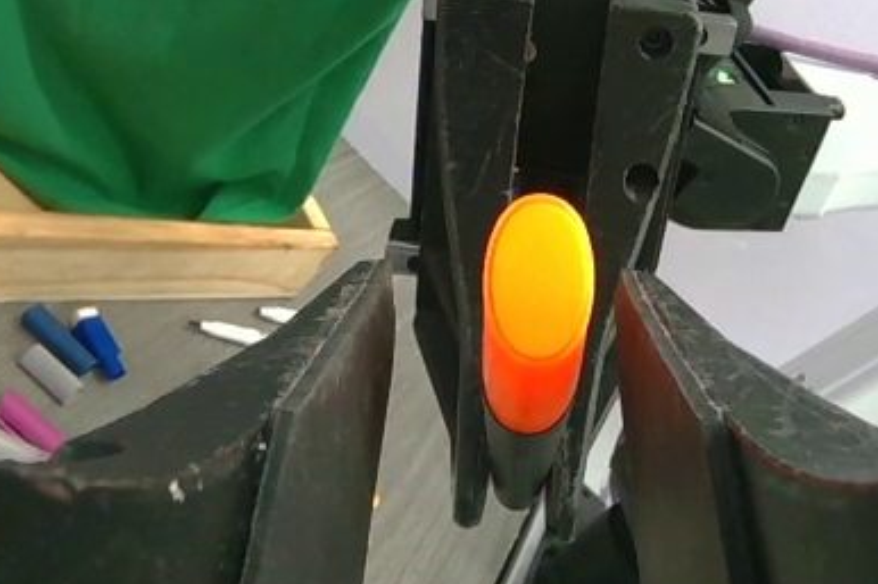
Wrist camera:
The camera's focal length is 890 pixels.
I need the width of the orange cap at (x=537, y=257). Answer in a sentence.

To grasp the orange cap at (x=537, y=257), the gripper must open about 1.5 cm.

